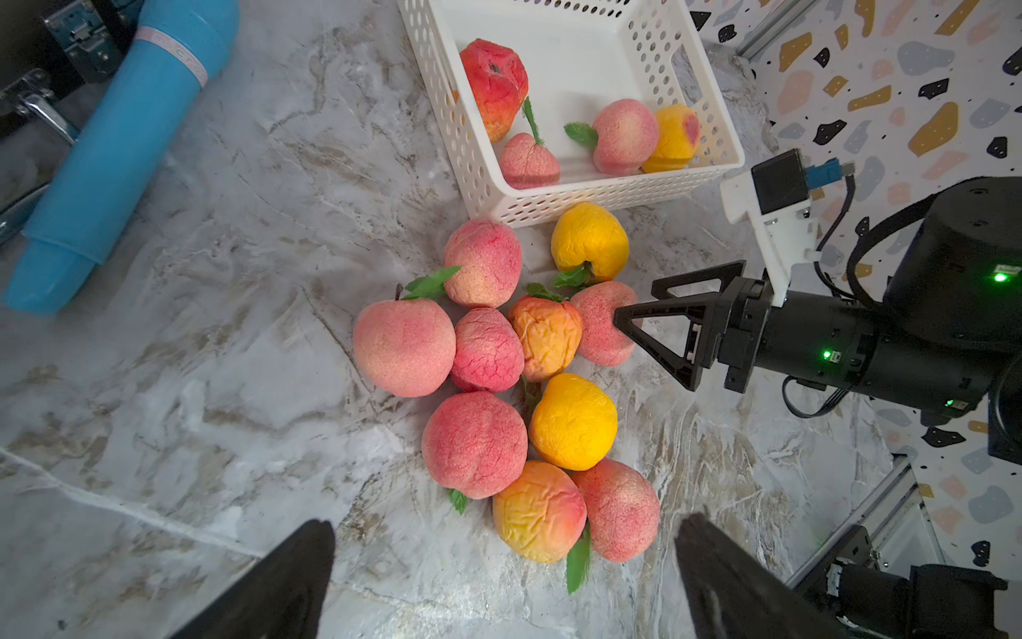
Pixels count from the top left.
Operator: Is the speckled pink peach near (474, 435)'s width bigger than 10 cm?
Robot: No.
